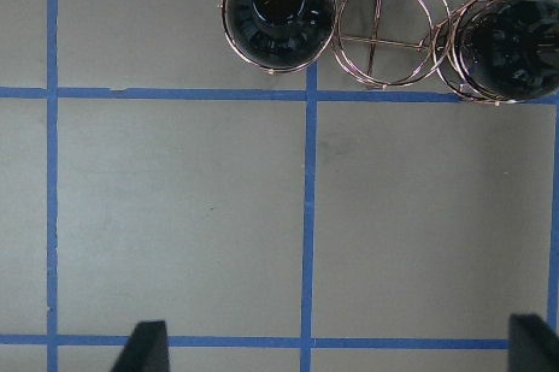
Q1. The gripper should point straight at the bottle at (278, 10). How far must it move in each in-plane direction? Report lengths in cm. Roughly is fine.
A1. It needs 2 centimeters to the left and 10 centimeters up.

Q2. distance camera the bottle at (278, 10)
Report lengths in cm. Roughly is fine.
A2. I'd say 27 centimeters.

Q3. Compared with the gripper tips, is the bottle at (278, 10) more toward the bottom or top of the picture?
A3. The bottle at (278, 10) is nearer the top of the picture than the gripper tips.

